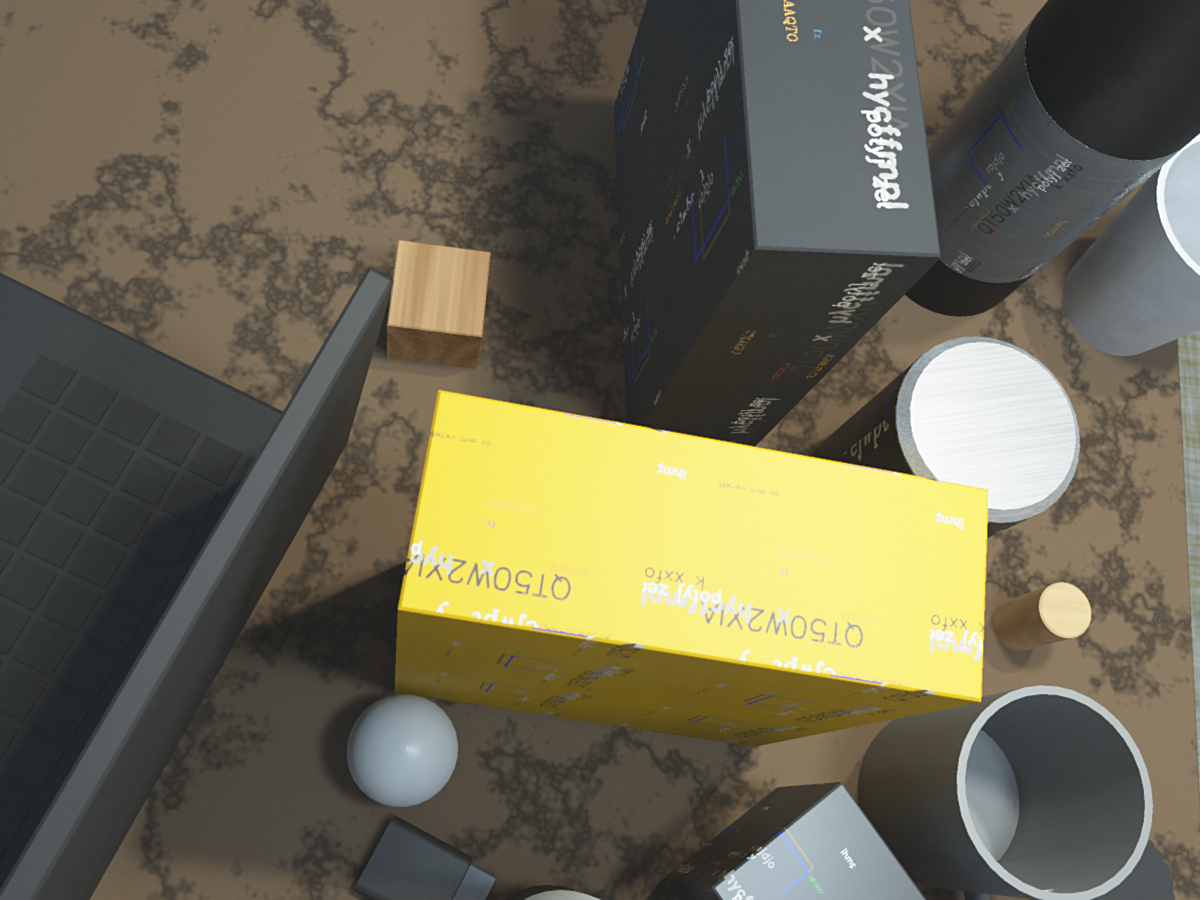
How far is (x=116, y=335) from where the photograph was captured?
0.515 meters

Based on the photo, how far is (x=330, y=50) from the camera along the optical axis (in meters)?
0.584

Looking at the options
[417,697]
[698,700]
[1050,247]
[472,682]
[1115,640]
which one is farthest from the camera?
[1115,640]

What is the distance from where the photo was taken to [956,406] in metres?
0.460

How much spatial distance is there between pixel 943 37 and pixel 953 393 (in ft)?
0.896

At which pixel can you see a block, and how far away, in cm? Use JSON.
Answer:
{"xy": [437, 304], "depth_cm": 51.3}

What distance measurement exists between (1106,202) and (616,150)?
0.733 ft

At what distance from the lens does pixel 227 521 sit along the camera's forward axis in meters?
0.314

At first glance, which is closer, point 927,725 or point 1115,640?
point 927,725

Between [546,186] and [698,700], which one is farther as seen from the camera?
[546,186]

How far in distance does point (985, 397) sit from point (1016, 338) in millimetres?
153

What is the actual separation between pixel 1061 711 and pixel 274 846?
30.9cm

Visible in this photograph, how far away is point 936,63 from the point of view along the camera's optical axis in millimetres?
640

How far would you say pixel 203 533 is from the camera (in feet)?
1.633

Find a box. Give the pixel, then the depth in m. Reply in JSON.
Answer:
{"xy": [683, 580], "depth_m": 0.317}

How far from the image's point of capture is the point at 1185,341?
62.35 inches

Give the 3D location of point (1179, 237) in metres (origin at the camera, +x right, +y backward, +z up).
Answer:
(0.281, -0.593, 0.103)

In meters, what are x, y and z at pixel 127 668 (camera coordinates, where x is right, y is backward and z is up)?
(-0.184, -0.477, -0.085)

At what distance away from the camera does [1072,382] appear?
0.598 meters
